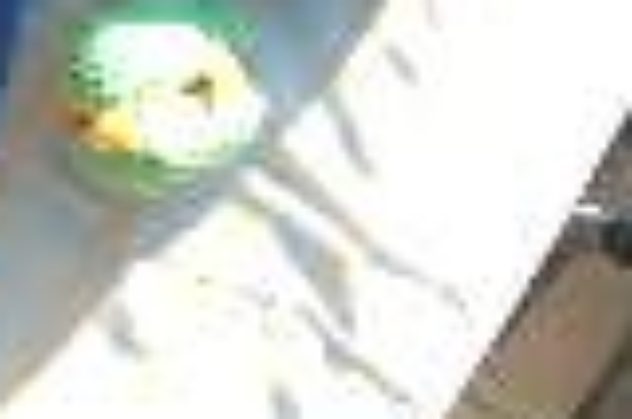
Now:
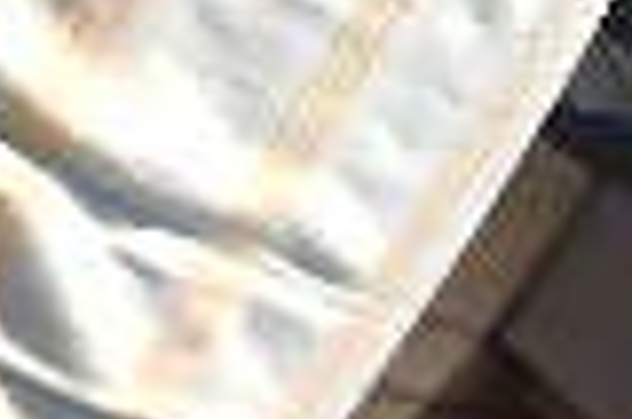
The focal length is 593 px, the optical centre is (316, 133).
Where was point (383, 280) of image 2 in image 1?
[478, 302]
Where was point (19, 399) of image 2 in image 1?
[323, 343]
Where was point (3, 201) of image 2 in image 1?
[339, 252]
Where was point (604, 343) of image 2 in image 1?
out of view
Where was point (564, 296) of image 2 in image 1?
[629, 397]
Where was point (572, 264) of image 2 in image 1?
out of view
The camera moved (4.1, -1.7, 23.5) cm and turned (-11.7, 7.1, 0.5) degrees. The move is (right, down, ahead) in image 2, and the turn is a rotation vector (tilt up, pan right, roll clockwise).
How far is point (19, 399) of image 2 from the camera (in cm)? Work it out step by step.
In image 1: (323, 343)
Lens distortion: too large to triangulate
Depth ~ 14.5 cm
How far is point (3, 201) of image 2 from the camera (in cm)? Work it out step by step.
In image 1: (339, 252)
Lens distortion: too large to triangulate
Depth ~ 12.6 cm
